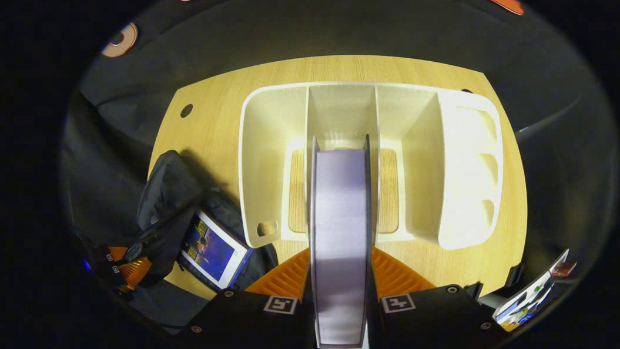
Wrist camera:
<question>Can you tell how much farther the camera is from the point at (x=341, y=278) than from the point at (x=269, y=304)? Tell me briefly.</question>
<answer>Looks like 4.1 centimetres.</answer>
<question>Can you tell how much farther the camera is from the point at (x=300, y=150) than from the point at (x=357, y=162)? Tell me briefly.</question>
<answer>Looks like 24.8 centimetres.</answer>
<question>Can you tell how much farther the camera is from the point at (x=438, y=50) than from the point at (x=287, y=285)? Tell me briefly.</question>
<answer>Looks like 20.1 centimetres.</answer>
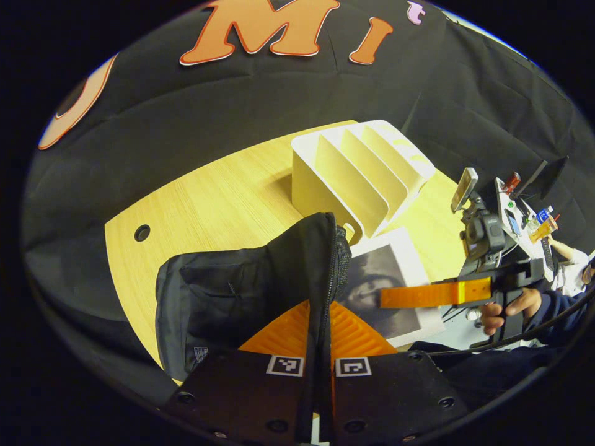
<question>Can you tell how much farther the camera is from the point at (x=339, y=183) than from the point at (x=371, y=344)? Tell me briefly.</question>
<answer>Looks like 33.8 centimetres.</answer>
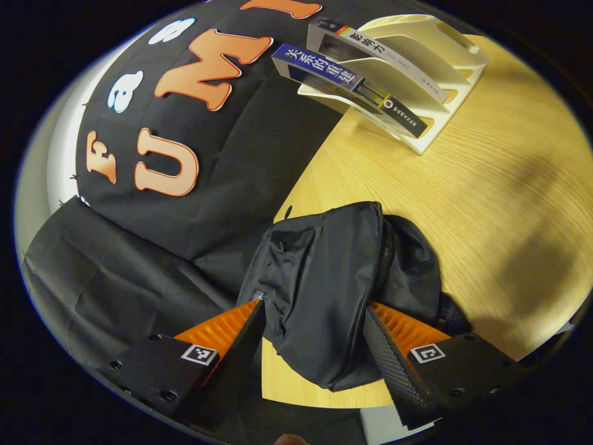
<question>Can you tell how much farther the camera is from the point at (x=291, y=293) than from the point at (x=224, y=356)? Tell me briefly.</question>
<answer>Looks like 23.1 centimetres.</answer>
